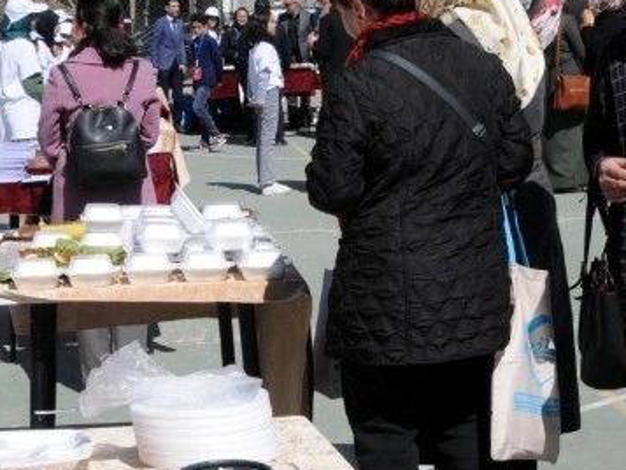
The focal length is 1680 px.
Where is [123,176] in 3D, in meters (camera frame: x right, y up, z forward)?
(-0.93, 0.29, 8.27)

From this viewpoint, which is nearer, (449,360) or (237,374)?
(237,374)

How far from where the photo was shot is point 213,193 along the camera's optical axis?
17.3 meters

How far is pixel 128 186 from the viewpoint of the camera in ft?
27.6

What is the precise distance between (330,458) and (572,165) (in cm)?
1271

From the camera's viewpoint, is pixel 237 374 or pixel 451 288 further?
pixel 451 288

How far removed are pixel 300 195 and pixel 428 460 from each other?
11.3 metres

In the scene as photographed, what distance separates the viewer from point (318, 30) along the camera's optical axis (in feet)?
48.0

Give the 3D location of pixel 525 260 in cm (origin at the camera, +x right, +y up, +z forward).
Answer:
(69, -8, 548)

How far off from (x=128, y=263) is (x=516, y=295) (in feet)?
4.95

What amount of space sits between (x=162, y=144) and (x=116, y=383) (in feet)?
21.6

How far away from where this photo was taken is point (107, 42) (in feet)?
27.6

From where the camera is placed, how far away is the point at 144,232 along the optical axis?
6.45m

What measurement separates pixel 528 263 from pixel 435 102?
0.86m

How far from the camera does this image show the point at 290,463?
3.05m

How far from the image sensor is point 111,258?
620 centimetres

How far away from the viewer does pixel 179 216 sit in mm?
7413

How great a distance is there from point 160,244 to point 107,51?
235cm

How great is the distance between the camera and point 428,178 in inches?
192

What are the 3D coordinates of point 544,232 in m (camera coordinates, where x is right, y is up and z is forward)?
(0.77, 0.01, 5.59)
